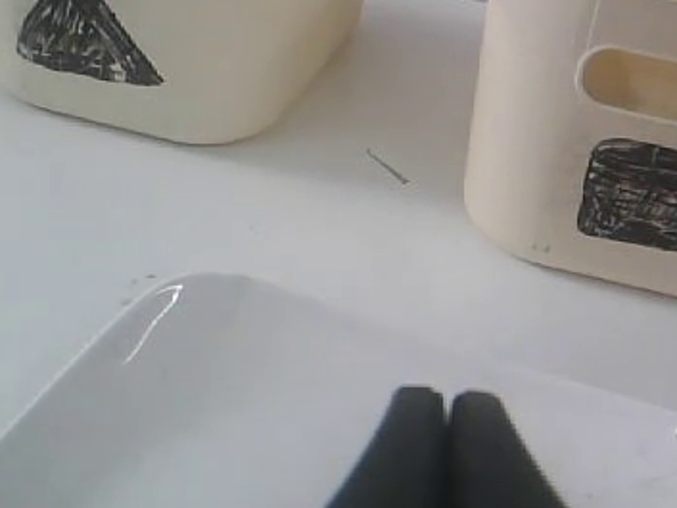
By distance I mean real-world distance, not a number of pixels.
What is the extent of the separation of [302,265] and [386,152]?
0.118 m

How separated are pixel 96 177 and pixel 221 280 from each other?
11.5 cm

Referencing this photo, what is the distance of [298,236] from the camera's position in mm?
460

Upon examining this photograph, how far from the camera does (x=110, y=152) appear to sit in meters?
0.506

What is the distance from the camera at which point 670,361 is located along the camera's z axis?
0.407 metres

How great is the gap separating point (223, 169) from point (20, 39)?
0.120m

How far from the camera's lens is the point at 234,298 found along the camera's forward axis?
40.8 centimetres

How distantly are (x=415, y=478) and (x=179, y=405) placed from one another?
0.915 feet

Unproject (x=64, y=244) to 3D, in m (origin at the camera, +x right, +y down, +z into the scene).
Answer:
(-0.121, -0.005, 0.442)

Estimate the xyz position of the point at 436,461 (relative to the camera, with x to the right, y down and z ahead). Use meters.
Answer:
(0.010, 0.021, 0.096)

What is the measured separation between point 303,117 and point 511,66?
0.190m

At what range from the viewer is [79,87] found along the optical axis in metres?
0.508

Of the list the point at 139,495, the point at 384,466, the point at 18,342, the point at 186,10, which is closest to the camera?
the point at 384,466

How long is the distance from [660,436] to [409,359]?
0.104m

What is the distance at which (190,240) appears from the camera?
0.451 m

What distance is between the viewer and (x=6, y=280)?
1.376 ft

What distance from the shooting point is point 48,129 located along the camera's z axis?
0.520 meters

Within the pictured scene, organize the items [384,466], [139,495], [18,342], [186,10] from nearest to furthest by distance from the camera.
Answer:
[384,466] → [139,495] → [18,342] → [186,10]

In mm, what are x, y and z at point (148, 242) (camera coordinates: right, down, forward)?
(-86, -6, 447)

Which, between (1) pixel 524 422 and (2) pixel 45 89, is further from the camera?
(2) pixel 45 89

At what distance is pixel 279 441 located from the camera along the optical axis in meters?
0.353

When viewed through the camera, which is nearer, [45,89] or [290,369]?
[290,369]

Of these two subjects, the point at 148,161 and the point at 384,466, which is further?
the point at 148,161
